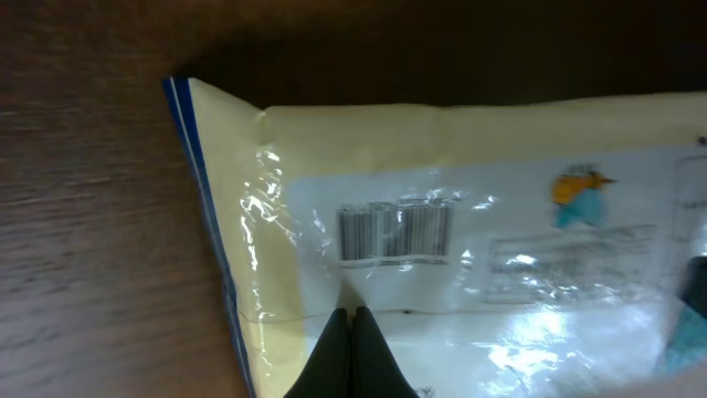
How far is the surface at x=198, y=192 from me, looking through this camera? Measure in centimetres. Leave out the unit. 9.7
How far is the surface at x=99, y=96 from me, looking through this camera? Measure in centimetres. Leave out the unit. 8.2
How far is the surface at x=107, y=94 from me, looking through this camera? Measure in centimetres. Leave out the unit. 8.2
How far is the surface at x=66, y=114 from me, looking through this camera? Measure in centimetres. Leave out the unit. 8.2
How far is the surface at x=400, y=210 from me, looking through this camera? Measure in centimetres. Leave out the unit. 9.4
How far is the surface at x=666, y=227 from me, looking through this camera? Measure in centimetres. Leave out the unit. 11.2
